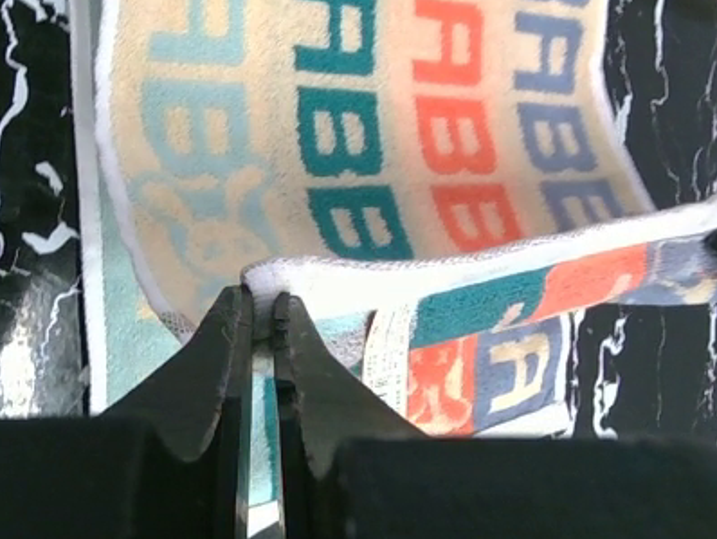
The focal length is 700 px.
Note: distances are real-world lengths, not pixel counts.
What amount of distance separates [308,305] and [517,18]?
0.228 meters

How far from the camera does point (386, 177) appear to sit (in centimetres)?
29.3

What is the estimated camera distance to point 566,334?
0.391 m

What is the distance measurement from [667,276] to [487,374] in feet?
0.302

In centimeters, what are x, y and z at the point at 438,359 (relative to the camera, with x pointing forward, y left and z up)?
(32.4, -3.5, -4.0)

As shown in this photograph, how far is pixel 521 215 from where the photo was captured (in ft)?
1.058

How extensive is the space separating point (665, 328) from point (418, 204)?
0.771 feet

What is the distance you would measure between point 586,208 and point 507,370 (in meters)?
0.086

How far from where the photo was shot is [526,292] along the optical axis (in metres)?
0.233

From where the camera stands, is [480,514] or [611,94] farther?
[611,94]

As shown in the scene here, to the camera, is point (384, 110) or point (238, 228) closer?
point (238, 228)

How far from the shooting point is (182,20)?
23.0 centimetres

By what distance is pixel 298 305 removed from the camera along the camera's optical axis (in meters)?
0.142

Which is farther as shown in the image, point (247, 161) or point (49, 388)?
point (247, 161)

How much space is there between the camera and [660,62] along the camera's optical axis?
0.428m

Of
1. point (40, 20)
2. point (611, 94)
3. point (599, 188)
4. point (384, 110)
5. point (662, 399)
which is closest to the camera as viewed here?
point (40, 20)

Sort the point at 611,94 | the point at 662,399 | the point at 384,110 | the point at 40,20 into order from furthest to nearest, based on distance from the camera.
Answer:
the point at 662,399
the point at 611,94
the point at 384,110
the point at 40,20

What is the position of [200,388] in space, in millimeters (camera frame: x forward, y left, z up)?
(92, 21, -16)

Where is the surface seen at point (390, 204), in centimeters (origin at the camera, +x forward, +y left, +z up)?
(28.9, -1.2, 2.7)

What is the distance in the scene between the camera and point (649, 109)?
0.426 metres

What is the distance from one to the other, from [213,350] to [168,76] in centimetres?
15.3

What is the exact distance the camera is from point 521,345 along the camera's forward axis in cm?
36.1
